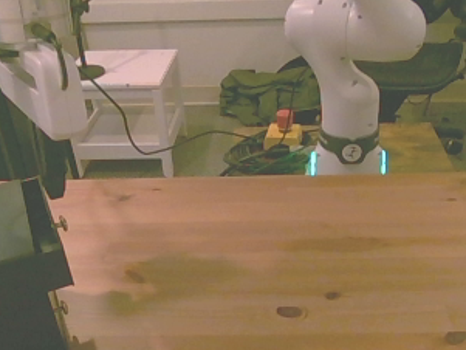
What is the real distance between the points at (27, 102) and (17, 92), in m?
0.03
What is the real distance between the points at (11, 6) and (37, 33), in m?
0.03
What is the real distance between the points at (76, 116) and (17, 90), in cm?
10.7
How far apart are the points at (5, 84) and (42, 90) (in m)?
0.15
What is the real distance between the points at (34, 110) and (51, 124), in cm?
4.6
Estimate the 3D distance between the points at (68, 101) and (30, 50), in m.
0.06
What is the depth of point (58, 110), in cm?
54.2
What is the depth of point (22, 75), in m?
0.59
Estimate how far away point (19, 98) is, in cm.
61.8
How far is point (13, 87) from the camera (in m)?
0.63
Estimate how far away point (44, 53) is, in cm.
53.4
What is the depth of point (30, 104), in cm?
58.5
